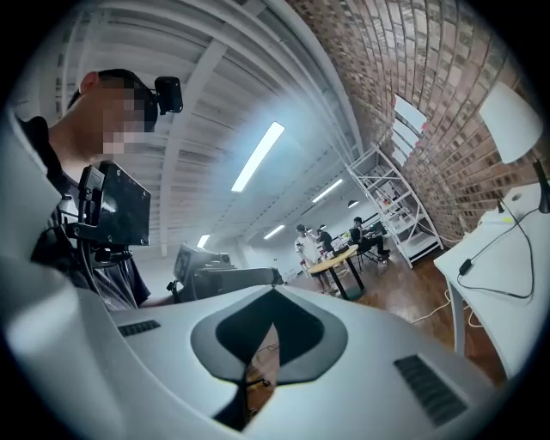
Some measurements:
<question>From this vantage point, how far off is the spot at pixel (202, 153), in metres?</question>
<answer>Around 1.718 m.</answer>
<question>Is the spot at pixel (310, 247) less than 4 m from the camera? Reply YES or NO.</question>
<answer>YES.</answer>
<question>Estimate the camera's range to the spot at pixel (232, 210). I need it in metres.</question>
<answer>Around 3.551 m.</answer>
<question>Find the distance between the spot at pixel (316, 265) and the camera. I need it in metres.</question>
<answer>Around 2.232 m.</answer>
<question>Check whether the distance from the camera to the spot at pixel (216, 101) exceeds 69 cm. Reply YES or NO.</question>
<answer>YES.</answer>
